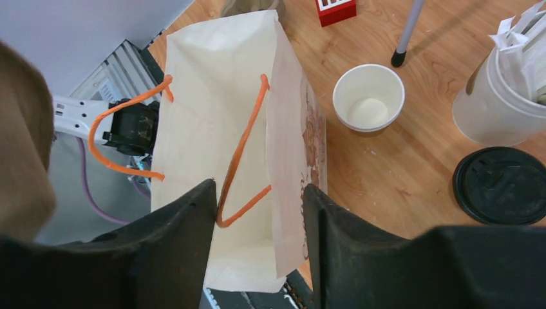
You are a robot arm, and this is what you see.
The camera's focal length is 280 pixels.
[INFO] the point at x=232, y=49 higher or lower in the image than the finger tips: higher
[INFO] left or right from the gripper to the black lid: right
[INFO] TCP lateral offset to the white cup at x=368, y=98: right: 16.0 centimeters
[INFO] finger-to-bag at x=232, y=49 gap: 17.6 centimeters
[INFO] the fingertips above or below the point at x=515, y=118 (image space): below
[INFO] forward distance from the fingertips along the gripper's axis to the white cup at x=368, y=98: 26.4 centimeters
